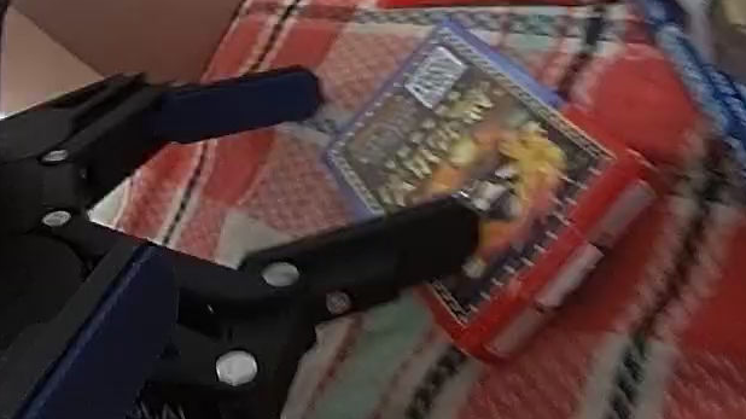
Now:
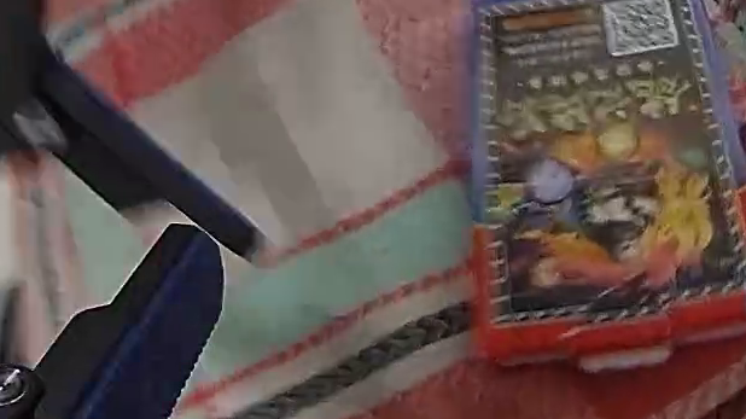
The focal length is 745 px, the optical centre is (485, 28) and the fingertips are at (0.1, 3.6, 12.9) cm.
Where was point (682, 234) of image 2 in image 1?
[542, 168]
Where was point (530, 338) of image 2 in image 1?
[490, 315]
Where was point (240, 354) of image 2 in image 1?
out of view
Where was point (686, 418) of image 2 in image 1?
[658, 288]
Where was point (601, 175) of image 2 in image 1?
[466, 179]
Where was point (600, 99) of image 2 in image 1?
[437, 138]
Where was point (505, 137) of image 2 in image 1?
[391, 211]
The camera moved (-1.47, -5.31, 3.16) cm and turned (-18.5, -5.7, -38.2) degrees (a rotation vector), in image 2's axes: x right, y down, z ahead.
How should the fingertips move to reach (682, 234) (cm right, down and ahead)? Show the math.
Match in image 1: (542, 168)
Lens distortion: small
Without the rotation = (542, 168) rotated by (18.5, 5.7, 38.2) degrees = (590, -28)
Disparity in y = -28 - 234 = -262 px
Pixels from centre = -28 - 28 = -56 px
Depth = (focal length × move down - pixels from centre × move ahead) / disparity = (745 × (-5.31) - (-56) × 3.16) / (-262) = (-3955.95 - (-176.96)) / (-262) = -3778.99 / (-262) = 14.4 cm
Right of the camera ≈ 4.0 cm
Down from the camera ≈ 4.2 cm
Offset = (right, down, depth) - fingertips = (4.0, 4.2, 14.4) - (0.1, 3.6, 12.9) = (3.9, 0.6, 1.5) cm
Between the fingers? maybe
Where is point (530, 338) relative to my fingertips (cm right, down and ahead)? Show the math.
Match in image 1: (490, 315)
Lens distortion: large, but it has little effect on this depth
Without the rotation = (490, 315) rotated by (18.5, 5.7, 38.2) degrees = (465, 46)
Disparity in y = 46 - 338 = -292 px
Pixels from centre = 46 - 28 = 18 px
Depth = (focal length × move down - pixels from centre × move ahead) / disparity = (745 × (-5.31) - 18 × 3.16) / (-292) = (-3955.95 - 56.88) / (-292) = -4012.83 / (-292) = 13.7 cm
Right of the camera ≈ 0.9 cm
Down from the camera ≈ 6.1 cm
Offset = (right, down, depth) - fingertips = (0.9, 6.1, 13.7) - (0.1, 3.6, 12.9) = (0.8, 2.5, 0.8) cm
Between the fingers? no
